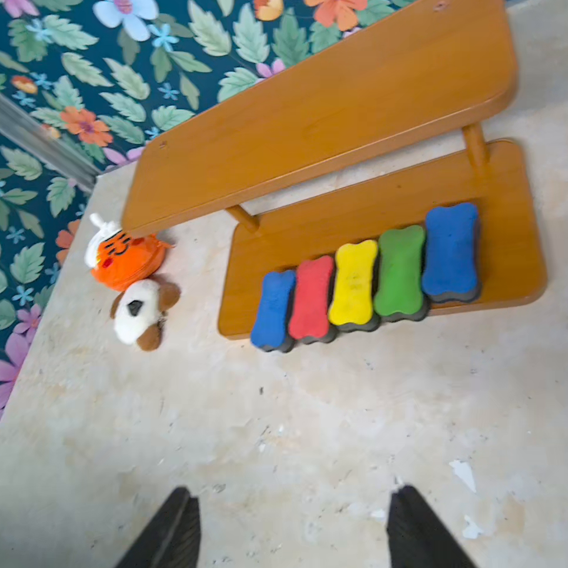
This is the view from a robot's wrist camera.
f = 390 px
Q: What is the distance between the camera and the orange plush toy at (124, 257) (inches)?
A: Somewhere near 19.4 inches.
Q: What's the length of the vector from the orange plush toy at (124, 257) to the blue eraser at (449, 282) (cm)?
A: ~38.2 centimeters
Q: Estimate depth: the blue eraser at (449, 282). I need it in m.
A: 0.277 meters, roughly.
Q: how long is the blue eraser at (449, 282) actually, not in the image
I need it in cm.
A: It measures roughly 6.9 centimeters.
